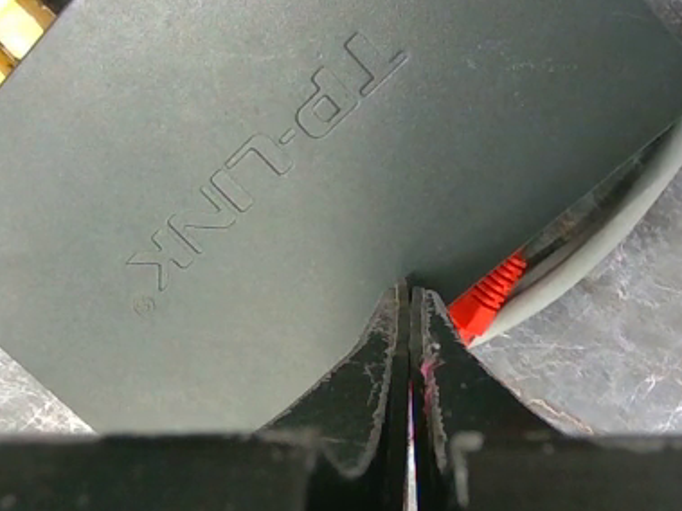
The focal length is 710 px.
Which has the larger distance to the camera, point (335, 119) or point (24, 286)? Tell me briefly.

Probably point (24, 286).

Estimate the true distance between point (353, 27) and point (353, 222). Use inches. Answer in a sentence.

My estimate is 1.6 inches.

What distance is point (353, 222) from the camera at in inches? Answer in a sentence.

It's about 5.9 inches away.

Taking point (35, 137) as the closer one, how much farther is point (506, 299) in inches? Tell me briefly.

0.9 inches behind.

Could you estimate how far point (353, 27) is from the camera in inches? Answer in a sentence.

That's 5.3 inches.

